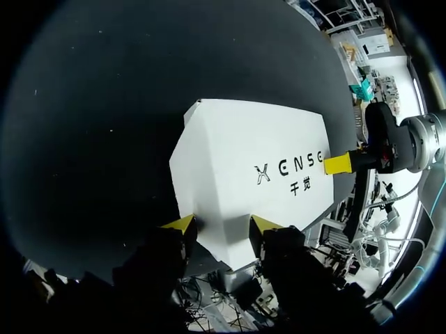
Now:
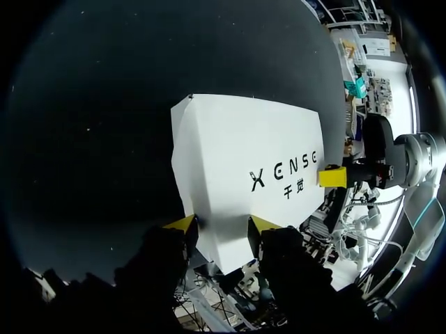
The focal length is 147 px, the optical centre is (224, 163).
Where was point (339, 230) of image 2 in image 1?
[359, 239]
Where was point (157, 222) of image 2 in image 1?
[169, 218]
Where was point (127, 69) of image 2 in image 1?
[143, 80]
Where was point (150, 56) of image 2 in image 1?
[162, 68]
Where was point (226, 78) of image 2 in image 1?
[231, 86]
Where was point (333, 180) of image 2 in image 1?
moved
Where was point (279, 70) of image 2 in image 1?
[280, 76]
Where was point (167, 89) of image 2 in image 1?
[179, 96]
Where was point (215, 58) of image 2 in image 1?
[219, 68]
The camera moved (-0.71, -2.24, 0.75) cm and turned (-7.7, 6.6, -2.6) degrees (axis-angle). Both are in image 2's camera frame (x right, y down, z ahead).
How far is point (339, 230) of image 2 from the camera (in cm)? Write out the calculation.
In image 1: (359, 239)
Lens distortion: too large to triangulate
Depth ≈ 120.0 cm
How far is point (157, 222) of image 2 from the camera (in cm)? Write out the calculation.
In image 1: (169, 218)
Lens distortion: too large to triangulate
Depth ≈ 12.4 cm
